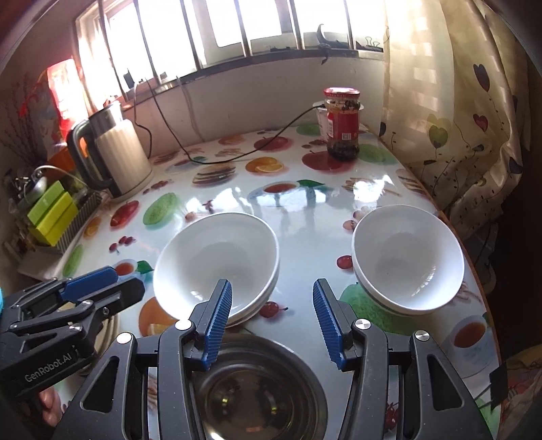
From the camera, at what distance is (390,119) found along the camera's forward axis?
15.59 inches

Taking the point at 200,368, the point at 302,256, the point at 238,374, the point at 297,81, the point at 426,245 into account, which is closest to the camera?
the point at 200,368

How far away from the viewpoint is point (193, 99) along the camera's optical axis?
47.9 cm

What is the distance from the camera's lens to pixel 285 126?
21.28 inches

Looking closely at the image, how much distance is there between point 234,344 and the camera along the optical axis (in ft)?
0.474

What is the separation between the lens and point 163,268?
169mm

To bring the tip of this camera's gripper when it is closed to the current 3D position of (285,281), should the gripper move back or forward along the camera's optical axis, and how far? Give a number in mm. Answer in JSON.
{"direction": "forward", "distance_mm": 87}

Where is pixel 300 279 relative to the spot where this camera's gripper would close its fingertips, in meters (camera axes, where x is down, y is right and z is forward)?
(0.016, 0.031, 0.087)

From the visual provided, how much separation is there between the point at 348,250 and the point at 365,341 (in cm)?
17.3

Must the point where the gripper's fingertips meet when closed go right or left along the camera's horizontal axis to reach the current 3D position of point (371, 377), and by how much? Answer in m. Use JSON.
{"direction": "right", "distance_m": 0.030}

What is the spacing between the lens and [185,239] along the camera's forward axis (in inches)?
7.53

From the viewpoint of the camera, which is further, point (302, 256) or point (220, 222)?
point (302, 256)

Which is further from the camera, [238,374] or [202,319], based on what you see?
[238,374]

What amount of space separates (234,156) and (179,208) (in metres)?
0.187

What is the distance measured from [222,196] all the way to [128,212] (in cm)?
23.4

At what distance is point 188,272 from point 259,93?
1.651 ft

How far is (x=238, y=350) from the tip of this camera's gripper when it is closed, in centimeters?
6.6

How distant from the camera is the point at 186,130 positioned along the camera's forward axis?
54.8 cm

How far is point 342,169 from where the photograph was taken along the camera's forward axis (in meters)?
0.346

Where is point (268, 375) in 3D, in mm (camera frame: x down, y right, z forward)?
(115, -2, 135)

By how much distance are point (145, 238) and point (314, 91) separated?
0.530 meters

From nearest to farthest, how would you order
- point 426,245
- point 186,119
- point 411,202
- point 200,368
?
point 200,368 → point 426,245 → point 411,202 → point 186,119

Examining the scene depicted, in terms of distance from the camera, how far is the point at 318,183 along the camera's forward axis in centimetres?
32.6

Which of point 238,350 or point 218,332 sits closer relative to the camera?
point 218,332

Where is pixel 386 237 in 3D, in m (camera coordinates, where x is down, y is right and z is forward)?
(0.007, 0.111, 0.179)

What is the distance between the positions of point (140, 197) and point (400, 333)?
20.85 inches

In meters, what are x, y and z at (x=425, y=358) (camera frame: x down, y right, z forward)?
(0.047, 0.056, 0.049)
